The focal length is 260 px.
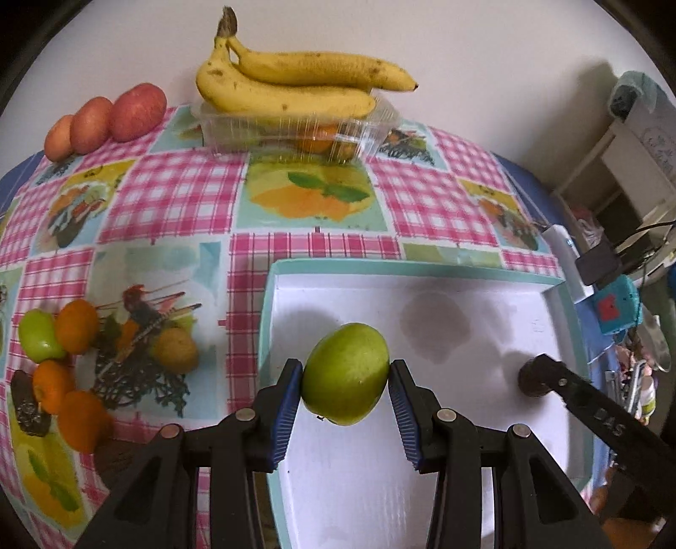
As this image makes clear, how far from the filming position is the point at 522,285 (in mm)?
203

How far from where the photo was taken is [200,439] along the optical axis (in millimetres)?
64

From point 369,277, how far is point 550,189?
0.602 metres

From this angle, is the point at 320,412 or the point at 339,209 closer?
the point at 320,412

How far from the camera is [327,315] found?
0.157 m

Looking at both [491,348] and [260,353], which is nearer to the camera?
[260,353]

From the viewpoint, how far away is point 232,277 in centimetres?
15.5

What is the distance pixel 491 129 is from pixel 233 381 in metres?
0.507

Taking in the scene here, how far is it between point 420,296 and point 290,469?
0.141 m

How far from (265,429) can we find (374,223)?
166 millimetres

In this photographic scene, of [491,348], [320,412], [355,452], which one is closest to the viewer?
[320,412]

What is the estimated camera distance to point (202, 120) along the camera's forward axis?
0.499 feet

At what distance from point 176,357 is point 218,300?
4.7cm

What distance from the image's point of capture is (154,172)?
174 millimetres

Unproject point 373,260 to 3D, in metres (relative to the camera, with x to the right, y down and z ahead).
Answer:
(0.018, -0.021, 0.149)

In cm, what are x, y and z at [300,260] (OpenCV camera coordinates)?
(-2.3, -2.0, 13.8)

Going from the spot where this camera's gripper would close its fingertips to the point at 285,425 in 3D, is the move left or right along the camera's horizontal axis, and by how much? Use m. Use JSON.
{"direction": "left", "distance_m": 0.020}

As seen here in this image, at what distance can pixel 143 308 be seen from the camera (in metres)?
0.133

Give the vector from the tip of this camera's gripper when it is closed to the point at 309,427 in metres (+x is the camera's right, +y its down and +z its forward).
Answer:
(-0.018, 0.037, -0.002)

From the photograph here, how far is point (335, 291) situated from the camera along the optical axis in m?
0.163

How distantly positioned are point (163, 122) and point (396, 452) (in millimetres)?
418

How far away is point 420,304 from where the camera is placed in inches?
6.97

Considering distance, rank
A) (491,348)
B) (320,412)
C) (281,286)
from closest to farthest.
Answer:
(320,412) < (281,286) < (491,348)

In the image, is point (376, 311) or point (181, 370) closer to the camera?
point (181, 370)

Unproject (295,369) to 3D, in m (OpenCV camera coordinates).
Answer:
(-0.020, 0.031, 0.106)

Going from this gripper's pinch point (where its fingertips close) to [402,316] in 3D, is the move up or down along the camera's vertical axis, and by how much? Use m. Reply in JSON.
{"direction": "up", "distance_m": 0.022}

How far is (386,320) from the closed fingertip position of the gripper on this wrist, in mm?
50
